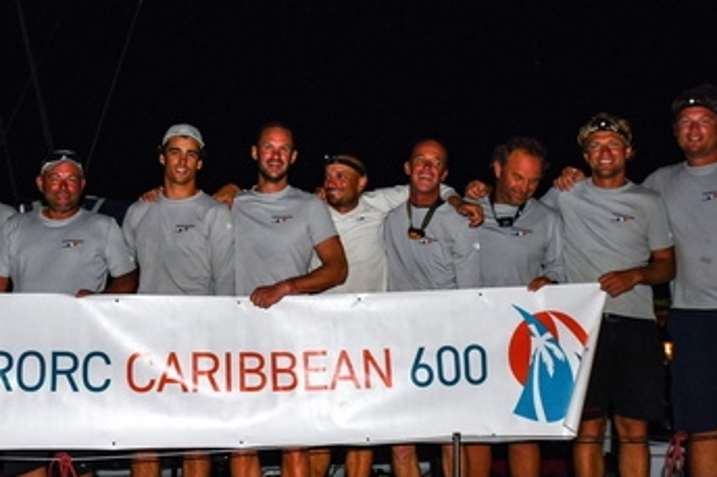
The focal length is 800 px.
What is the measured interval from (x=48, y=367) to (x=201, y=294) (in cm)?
97

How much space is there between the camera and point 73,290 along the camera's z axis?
4.59 meters

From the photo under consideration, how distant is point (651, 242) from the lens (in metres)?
4.99

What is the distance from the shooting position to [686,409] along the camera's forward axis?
4.88 meters

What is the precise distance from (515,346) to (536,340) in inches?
4.9

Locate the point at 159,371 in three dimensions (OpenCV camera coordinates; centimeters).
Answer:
(-116, 77, 448)

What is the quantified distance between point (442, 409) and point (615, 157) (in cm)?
184

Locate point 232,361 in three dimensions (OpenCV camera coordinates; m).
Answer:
(-0.74, 0.71, 4.56)

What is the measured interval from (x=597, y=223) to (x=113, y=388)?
3043 mm

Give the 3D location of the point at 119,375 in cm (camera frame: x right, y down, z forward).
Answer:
(-138, 79, 443)

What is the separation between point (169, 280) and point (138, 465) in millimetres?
1102

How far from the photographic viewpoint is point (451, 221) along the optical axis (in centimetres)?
509

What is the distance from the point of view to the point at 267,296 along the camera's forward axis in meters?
4.51

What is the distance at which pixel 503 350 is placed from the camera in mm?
4792

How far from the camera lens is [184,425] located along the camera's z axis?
177 inches

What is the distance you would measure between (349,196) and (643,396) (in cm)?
212

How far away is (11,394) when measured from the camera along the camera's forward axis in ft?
14.1

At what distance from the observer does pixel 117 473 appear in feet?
21.8
